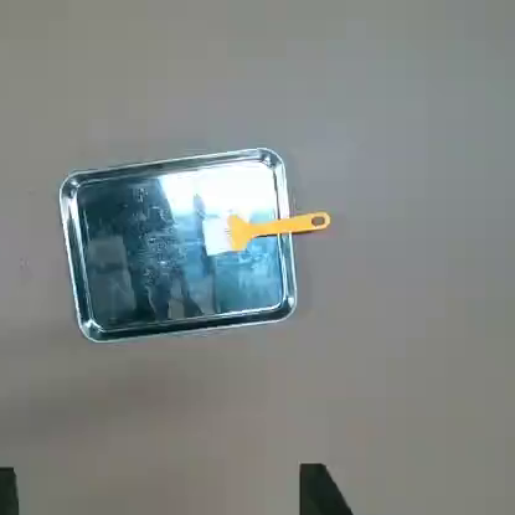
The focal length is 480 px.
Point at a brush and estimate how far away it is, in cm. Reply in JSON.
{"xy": [230, 235], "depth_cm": 58.1}
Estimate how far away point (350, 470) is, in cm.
62.0
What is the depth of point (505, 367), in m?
0.596
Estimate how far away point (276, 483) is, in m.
0.625
